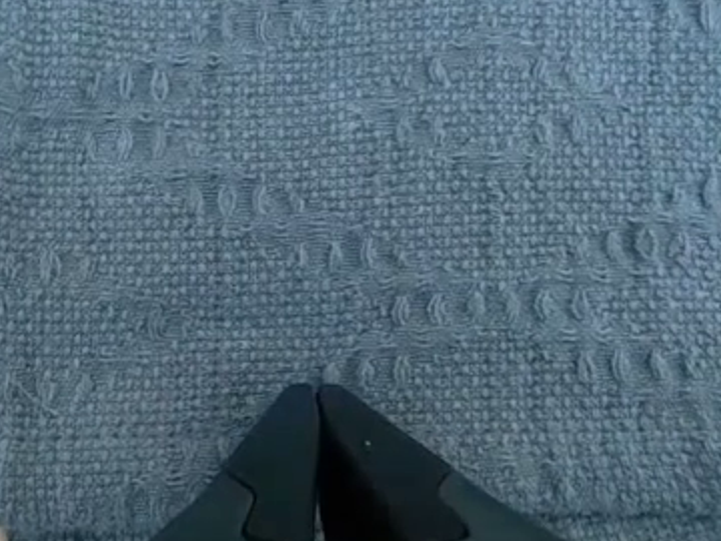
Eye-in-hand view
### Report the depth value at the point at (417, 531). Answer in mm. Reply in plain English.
Seen from the camera, the point at (417, 531) lies at a depth of 62mm.

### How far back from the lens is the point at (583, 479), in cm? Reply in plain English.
From where the picture was taken, the point at (583, 479) is about 11.2cm away.

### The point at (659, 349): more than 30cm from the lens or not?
nope

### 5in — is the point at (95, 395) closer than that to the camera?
yep

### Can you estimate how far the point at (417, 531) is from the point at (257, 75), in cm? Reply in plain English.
The direct distance between the point at (257, 75) and the point at (417, 531) works out to 8.4cm.

